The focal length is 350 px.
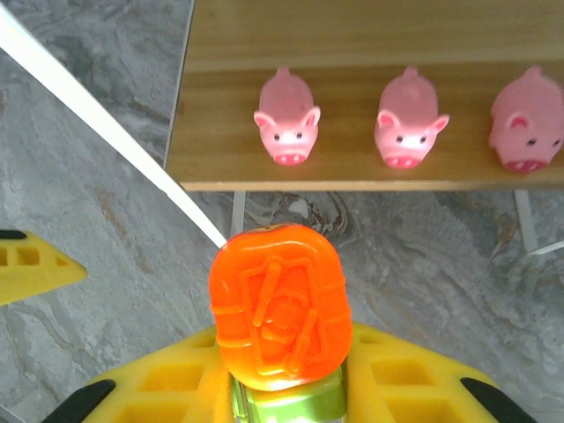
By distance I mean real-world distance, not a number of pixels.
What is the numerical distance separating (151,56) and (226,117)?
0.306 m

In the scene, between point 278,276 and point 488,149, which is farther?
point 488,149

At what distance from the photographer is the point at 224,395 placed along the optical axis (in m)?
0.064

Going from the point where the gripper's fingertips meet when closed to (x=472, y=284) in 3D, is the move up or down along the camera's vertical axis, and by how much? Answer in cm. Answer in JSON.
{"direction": "down", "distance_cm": 3.1}

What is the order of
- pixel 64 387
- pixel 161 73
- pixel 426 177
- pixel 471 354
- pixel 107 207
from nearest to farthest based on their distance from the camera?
1. pixel 426 177
2. pixel 471 354
3. pixel 64 387
4. pixel 107 207
5. pixel 161 73

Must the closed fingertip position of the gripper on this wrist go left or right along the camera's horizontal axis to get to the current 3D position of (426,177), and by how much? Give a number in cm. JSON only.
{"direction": "right", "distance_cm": 7.5}

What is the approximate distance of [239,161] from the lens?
0.644 feet

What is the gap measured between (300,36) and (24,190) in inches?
14.29

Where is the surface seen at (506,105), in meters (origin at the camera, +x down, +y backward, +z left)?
(-0.054, -0.172, -0.112)

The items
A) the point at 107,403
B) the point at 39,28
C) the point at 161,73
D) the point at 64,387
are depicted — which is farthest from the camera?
the point at 39,28

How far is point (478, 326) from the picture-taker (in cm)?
30.3

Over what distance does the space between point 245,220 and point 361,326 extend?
275mm

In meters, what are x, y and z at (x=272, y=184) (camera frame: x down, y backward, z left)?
(-0.015, -0.192, 0.006)

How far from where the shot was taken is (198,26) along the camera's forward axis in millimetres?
234

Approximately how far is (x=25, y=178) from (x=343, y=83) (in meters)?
0.389

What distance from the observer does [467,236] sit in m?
0.330

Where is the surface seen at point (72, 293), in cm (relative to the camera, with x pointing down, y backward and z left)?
(8.2, -34.7, 21.4)

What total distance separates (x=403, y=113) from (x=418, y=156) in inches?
0.91

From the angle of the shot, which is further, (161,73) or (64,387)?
(161,73)

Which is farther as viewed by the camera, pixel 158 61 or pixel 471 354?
pixel 158 61

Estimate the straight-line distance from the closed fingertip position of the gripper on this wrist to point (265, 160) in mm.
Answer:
120

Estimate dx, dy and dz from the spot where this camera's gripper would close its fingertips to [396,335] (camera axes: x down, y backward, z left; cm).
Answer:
(7.5, -21.4, -10.0)

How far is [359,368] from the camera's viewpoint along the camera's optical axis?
6.7 centimetres

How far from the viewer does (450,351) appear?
0.299m

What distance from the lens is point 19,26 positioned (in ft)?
0.300

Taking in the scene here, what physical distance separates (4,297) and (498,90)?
29.1 centimetres

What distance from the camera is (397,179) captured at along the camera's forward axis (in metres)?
0.184
